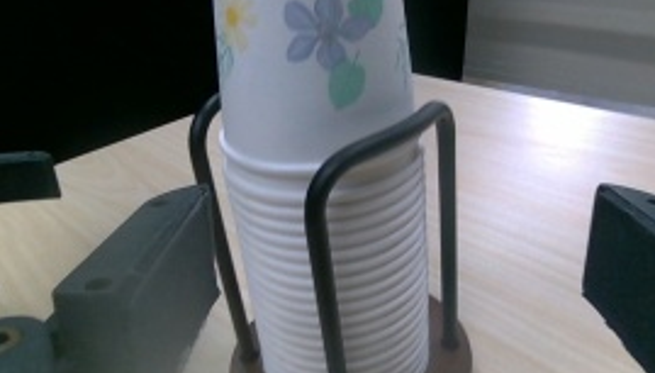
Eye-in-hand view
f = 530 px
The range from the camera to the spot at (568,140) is 42.1 centimetres.
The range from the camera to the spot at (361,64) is 15.2 centimetres.
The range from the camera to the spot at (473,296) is 27.5 centimetres.
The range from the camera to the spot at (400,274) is 18.4 centimetres.
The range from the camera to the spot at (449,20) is 136.0 centimetres.
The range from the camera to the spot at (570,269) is 28.3 centimetres.
